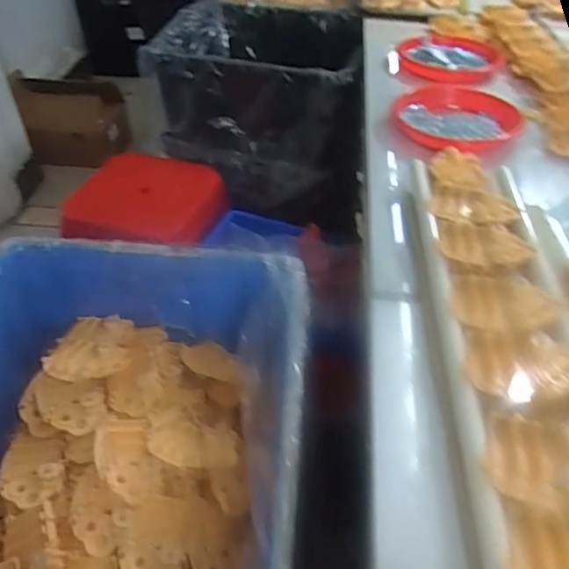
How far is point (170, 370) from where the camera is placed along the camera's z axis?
0.727 meters

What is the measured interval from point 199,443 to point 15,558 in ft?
0.716

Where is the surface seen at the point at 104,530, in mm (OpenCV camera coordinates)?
(-200, 275, 573)

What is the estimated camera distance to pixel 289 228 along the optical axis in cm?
102.0

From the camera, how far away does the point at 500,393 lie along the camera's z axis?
414 mm

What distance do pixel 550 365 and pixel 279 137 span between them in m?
1.012

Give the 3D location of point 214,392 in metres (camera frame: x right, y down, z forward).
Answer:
(-0.107, 0.167, 0.791)

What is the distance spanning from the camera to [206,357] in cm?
76.3

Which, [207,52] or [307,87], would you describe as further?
[207,52]

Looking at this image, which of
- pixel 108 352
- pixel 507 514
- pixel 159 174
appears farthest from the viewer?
pixel 159 174

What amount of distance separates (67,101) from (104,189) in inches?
45.22

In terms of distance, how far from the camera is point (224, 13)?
1.498 meters

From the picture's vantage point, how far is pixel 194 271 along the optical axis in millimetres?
722

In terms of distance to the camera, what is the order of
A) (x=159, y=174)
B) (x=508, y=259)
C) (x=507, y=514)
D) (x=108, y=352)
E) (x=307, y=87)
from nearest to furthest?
(x=507, y=514) → (x=508, y=259) → (x=108, y=352) → (x=307, y=87) → (x=159, y=174)

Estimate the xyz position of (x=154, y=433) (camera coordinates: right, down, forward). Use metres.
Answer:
(-0.157, 0.180, 0.623)

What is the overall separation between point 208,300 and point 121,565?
0.347 m

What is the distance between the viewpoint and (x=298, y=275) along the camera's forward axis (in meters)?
0.654

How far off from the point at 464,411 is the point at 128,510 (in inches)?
15.54

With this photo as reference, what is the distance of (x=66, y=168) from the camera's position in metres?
2.543

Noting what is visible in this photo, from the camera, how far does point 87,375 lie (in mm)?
662

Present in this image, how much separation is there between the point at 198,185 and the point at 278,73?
349 millimetres

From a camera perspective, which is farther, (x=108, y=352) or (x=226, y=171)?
(x=226, y=171)

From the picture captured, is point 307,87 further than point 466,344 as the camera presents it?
Yes
